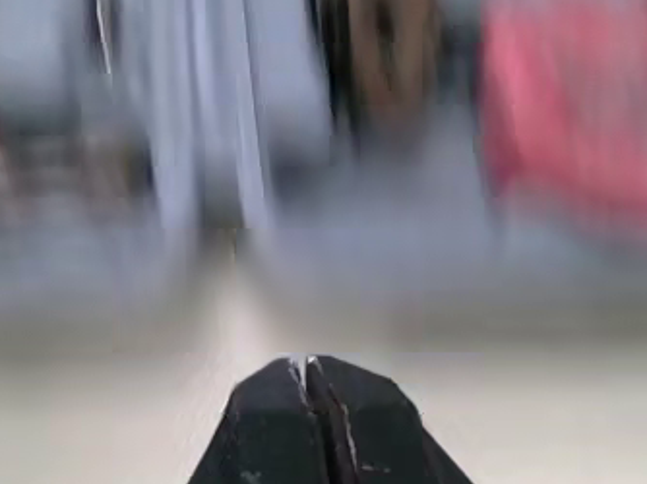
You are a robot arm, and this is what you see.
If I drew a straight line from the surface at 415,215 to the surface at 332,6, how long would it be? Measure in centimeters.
About 5 cm.
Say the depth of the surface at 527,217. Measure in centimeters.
About 14 cm.
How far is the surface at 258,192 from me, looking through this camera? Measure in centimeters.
About 14 cm.
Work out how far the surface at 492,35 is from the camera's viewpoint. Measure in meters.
About 0.16 m.
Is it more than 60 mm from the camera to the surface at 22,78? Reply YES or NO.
YES.
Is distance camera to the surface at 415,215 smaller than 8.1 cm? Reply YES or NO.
NO.
